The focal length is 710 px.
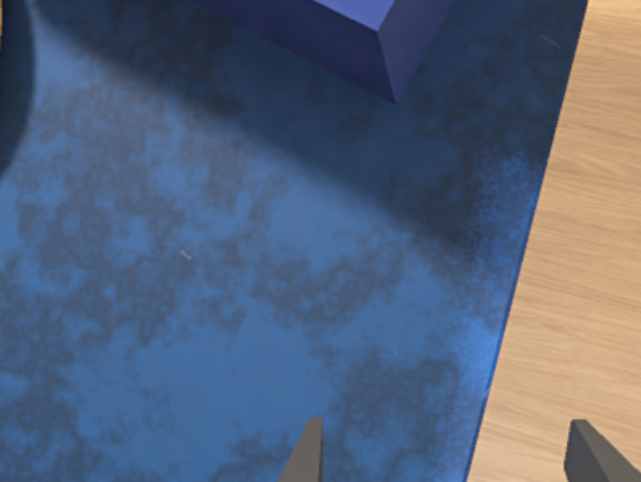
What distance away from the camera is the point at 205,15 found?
0.33m

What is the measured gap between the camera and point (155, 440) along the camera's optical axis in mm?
309

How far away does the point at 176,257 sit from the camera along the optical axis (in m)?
0.32

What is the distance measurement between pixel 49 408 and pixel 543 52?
0.872 ft

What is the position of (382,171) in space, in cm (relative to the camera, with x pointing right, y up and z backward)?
(2.7, 2.9, -30.6)

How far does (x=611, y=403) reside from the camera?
82.9 centimetres

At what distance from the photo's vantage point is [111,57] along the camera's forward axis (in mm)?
338

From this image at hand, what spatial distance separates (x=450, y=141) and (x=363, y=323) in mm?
85

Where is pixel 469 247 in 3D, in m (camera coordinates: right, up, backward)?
(0.062, -0.003, -0.295)

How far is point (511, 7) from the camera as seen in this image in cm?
30.6

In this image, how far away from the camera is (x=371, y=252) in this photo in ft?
0.99

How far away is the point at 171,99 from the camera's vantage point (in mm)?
330

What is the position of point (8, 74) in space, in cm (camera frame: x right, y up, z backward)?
(-14.7, 7.8, -34.7)

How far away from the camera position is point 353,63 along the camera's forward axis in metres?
0.29
